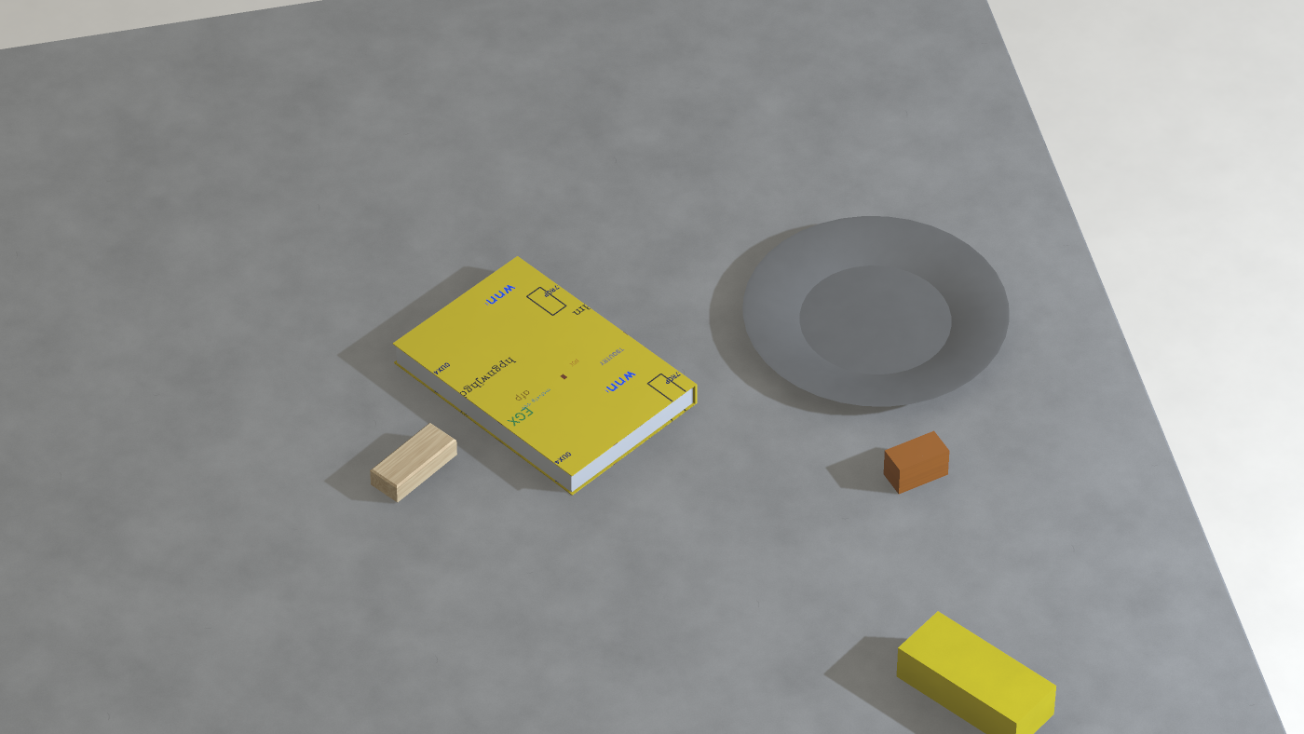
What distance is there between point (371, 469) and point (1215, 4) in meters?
1.687

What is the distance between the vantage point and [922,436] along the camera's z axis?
379.5 cm

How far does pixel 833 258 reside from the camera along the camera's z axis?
3953 mm

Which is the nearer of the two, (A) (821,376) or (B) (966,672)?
(B) (966,672)

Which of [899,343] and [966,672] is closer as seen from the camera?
[966,672]

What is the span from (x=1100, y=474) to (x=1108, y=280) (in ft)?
3.726

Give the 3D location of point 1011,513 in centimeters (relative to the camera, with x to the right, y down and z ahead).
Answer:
(27.0, 11.0, 377.7)

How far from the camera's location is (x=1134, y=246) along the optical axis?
195.12 inches

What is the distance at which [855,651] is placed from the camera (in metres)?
3.683

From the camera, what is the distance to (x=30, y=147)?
4053 millimetres

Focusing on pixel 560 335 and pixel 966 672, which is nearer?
pixel 966 672

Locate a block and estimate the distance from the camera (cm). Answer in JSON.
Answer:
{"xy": [916, 462], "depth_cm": 377.7}

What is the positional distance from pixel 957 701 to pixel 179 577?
1.931ft

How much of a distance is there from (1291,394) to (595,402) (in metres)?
1.188

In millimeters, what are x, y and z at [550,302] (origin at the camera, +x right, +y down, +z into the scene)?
(-79, -50, 3900)

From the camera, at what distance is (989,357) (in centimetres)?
386.9

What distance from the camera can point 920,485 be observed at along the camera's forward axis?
12.457ft

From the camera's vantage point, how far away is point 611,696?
365.4 centimetres
